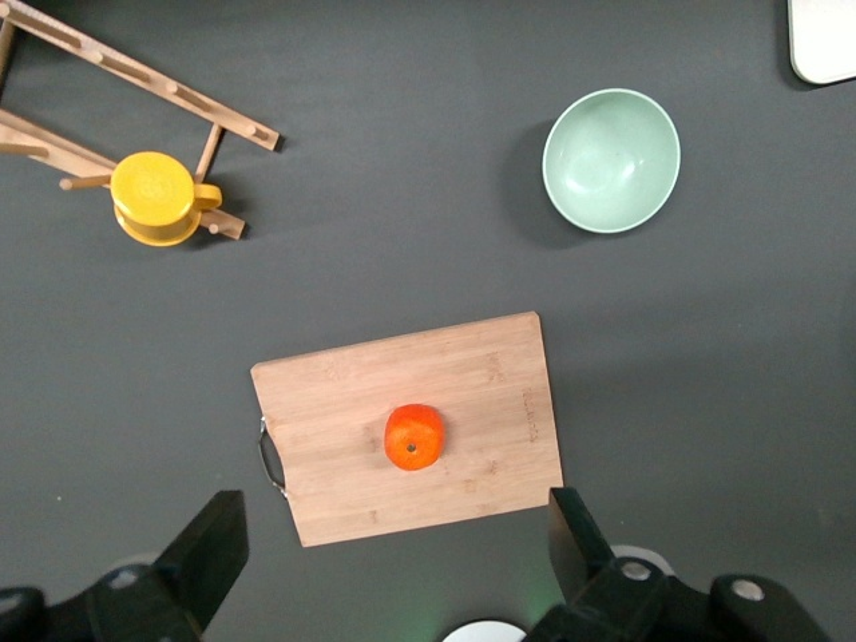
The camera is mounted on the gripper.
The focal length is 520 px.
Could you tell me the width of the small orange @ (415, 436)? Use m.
0.066 metres
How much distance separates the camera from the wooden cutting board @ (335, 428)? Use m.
0.603 metres
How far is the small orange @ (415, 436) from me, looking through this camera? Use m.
0.548 metres
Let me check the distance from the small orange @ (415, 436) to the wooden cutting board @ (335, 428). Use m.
0.110 metres
